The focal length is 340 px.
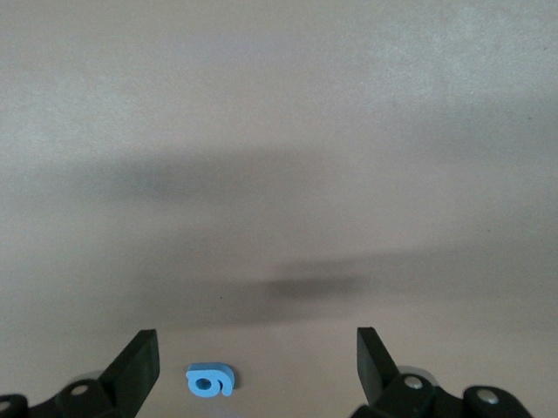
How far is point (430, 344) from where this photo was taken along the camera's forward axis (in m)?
0.224

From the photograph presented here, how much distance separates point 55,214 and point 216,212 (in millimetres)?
112

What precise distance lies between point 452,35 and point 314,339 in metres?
0.201

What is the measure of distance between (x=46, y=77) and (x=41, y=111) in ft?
0.069

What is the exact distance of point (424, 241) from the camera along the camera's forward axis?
20.7cm

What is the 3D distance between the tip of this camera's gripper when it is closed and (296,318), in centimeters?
6.9

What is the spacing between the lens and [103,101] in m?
0.203

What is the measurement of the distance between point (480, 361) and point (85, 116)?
0.301 metres

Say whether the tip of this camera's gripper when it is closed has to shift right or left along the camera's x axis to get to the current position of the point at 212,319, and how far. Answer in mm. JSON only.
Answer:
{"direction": "left", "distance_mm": 37}

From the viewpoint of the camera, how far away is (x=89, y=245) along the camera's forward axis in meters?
0.229

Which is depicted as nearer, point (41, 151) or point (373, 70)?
point (373, 70)

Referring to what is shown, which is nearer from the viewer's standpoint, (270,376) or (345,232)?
(345,232)

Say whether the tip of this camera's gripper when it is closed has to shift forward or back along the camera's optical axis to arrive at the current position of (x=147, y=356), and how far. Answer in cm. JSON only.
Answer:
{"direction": "back", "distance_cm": 2.7}

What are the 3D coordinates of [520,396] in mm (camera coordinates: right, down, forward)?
(163, 127, 228)

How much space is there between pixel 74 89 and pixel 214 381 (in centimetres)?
21.3

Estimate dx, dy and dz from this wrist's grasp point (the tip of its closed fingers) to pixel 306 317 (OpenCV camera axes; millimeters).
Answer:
(28, 12, 63)

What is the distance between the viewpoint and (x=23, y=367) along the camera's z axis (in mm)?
261

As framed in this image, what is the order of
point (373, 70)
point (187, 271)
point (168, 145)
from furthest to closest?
1. point (187, 271)
2. point (168, 145)
3. point (373, 70)

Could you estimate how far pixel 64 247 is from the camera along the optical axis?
231 mm

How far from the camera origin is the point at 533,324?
0.702 ft

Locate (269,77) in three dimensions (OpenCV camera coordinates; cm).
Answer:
(-0.6, -7.5, 19.2)

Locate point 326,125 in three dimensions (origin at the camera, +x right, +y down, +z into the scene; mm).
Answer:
(26, -49, 195)

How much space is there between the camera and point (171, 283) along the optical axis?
0.230 m

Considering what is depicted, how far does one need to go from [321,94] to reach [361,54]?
1.18 inches

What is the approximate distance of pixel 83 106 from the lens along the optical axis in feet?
0.673

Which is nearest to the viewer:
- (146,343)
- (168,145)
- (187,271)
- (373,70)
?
(146,343)

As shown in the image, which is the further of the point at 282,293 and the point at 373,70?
the point at 282,293
